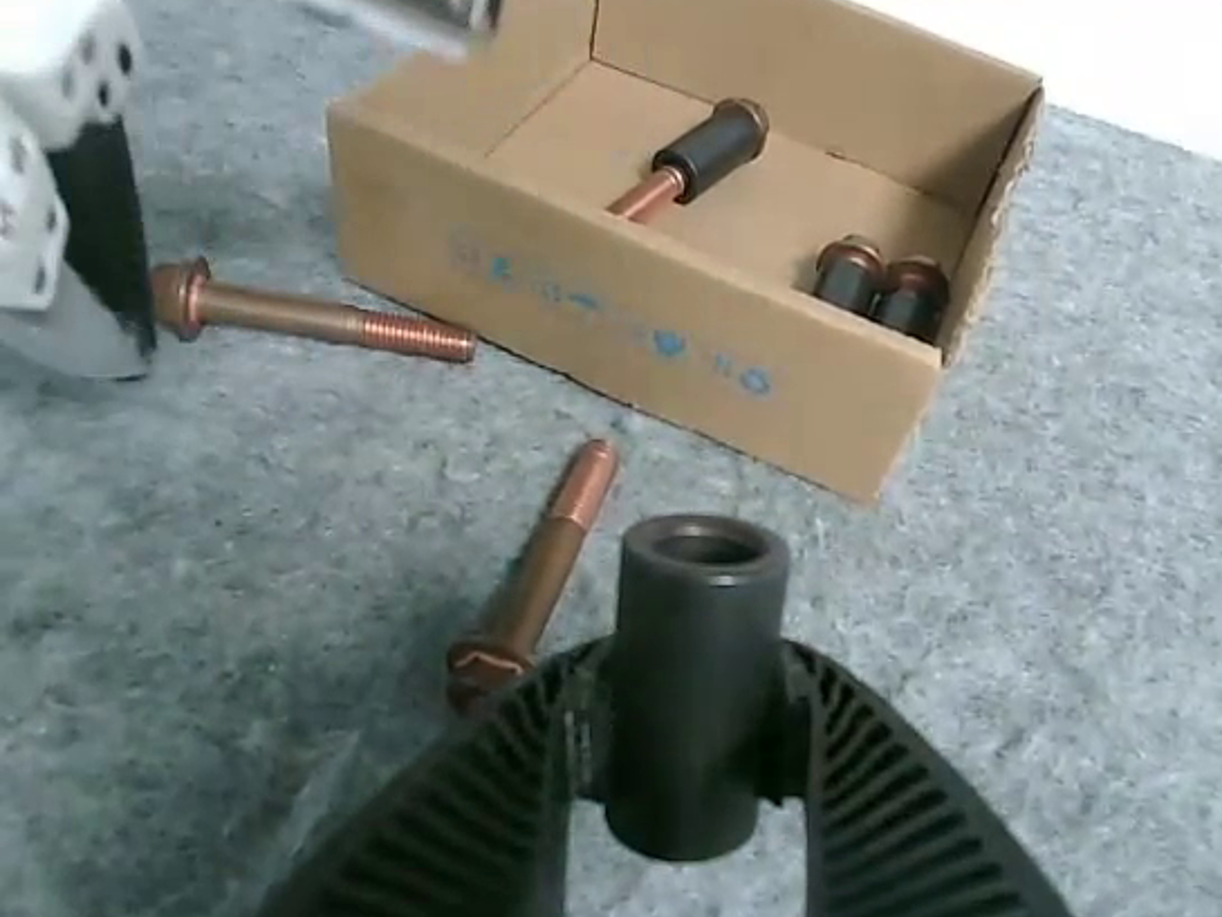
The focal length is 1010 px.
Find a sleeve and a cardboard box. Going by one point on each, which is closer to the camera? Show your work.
Sleeve: at (700, 608), depth ~ 11.2 cm
Cardboard box: at (673, 350), depth ~ 24.0 cm
Depths: 11.2 < 24.0
Closer: sleeve
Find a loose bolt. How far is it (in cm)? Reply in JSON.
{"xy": [530, 572], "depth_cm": 21.2}
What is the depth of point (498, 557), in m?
0.223
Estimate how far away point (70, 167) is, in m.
0.183
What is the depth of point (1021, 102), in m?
0.319
